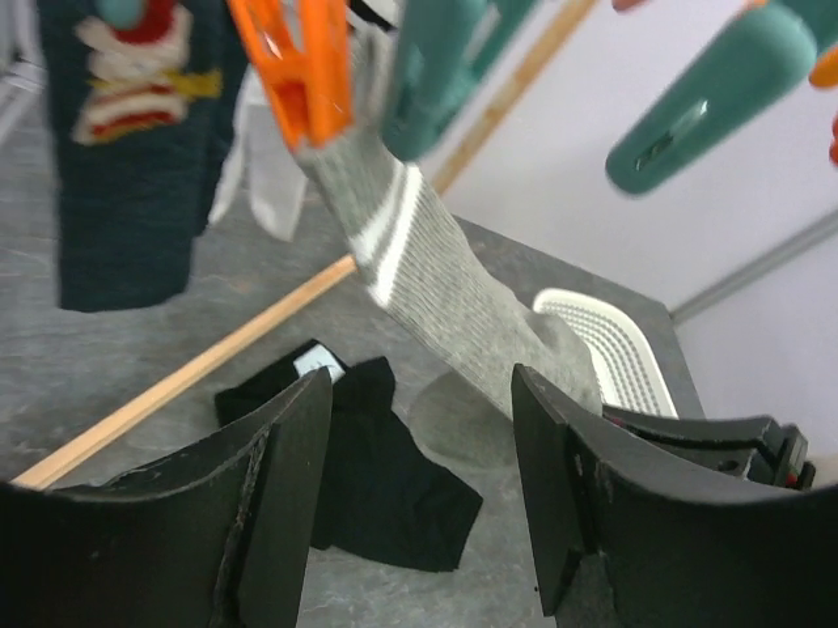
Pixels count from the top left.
If a reach ended at the grey sock @ (445, 289) instead of the orange peg @ (295, 67), which way must the arm go to fix it, right or left? Answer: left
Would the navy sock @ (132, 157) have to move rightward in the picture to reach its centre? Answer: yes
If the orange peg @ (295, 67) were stacked directly on top of the navy sock @ (132, 157), which way would the orange peg @ (295, 67) have to shift sideways in the image: right or left? Answer: left
Moving straight at a fixed speed, which of the orange peg @ (295, 67) or the grey sock @ (445, 289) would take the camera fewer seconds to touch? Answer: the orange peg
